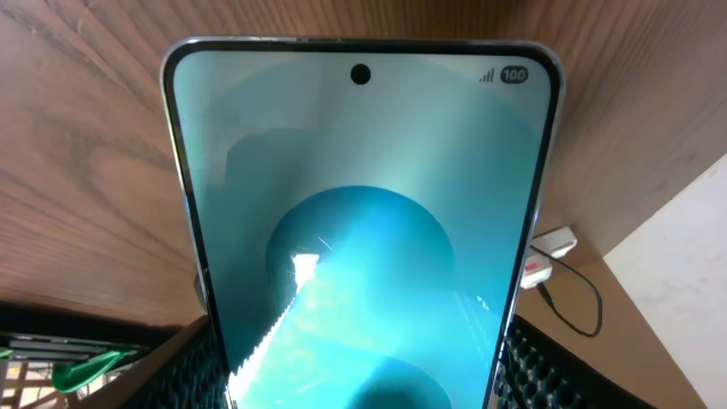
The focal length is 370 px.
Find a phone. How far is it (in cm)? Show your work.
Position in the image: (358, 227)
Edges: (189, 222), (533, 224)
Apparent size = √((533 - 189)² + (224 - 222)²) = 344 px
Real size ≈ 7.1 cm
Depth = focal length × real size / apparent size = 370 × 7.1 / 344 = 7.6 cm
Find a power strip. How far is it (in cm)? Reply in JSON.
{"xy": [554, 252], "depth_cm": 56.4}
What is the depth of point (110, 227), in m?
0.23
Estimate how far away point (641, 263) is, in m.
0.81
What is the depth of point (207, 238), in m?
0.08
